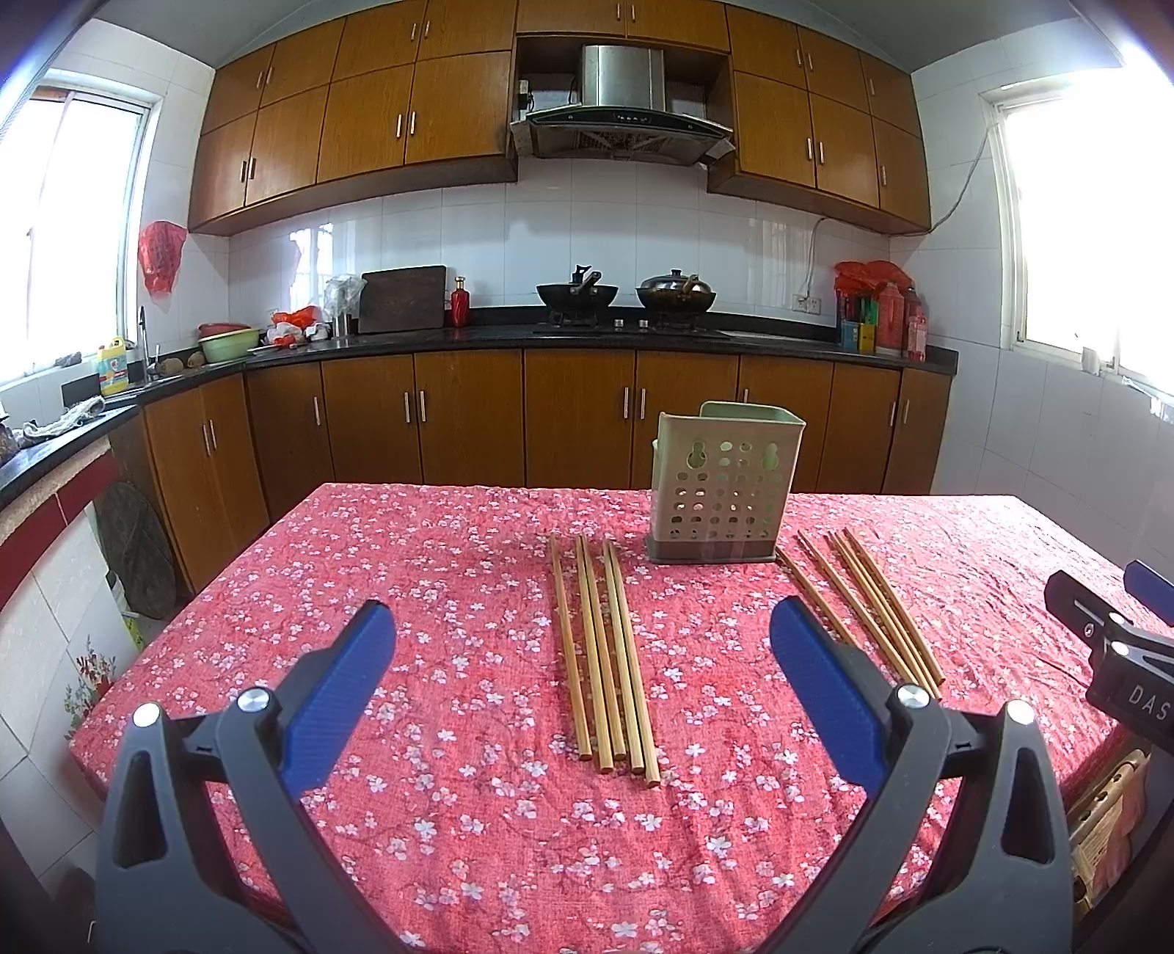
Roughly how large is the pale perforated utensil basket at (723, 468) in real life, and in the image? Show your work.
Physical size ≈ 15.7 cm
Edges: (720, 562), (732, 402)
Size in pixels = sqrt((732 - 720)^2 + (562 - 402)^2) = 160 px
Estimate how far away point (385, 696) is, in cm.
24.9
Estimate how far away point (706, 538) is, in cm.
41.3
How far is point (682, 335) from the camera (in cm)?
156.9
